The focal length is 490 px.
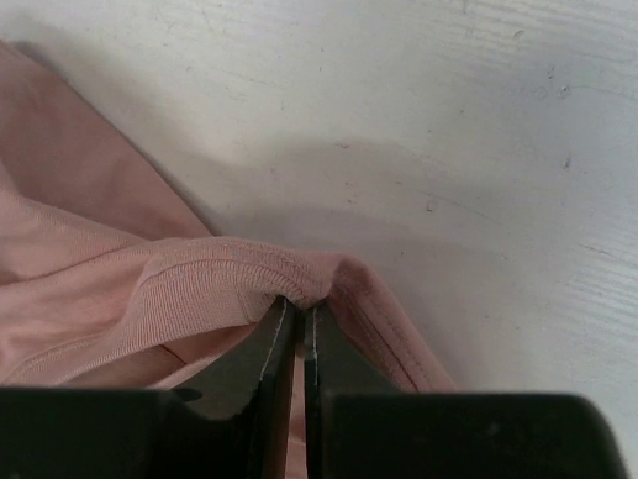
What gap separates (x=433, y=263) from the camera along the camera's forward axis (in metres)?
0.185

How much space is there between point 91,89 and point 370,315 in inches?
6.70

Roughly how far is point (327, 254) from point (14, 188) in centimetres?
11.8

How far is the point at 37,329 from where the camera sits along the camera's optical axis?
189mm

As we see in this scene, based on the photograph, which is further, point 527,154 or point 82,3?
point 82,3

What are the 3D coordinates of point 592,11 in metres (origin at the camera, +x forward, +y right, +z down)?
(0.142, 0.081, -0.067)

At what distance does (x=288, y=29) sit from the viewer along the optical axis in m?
0.181

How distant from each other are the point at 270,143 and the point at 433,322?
9.8cm

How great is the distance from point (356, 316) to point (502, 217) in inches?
2.53

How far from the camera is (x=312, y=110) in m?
0.186

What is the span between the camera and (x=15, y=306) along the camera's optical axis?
0.602 ft

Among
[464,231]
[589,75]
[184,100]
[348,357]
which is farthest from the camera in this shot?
[184,100]

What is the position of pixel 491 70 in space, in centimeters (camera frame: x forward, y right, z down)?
(15.8, 5.6, -5.5)

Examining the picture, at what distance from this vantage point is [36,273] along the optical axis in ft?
0.593

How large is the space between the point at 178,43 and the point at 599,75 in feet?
0.513

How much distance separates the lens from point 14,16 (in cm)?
23.2

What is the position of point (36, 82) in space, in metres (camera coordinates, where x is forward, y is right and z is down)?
(0.208, -0.121, -0.067)

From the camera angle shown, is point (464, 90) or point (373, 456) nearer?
point (373, 456)

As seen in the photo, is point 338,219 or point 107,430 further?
point 338,219

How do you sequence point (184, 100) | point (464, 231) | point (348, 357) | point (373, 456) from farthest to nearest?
point (184, 100)
point (464, 231)
point (348, 357)
point (373, 456)

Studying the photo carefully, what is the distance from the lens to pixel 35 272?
7.11 inches

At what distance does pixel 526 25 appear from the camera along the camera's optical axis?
0.150 meters

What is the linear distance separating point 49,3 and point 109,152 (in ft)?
0.247
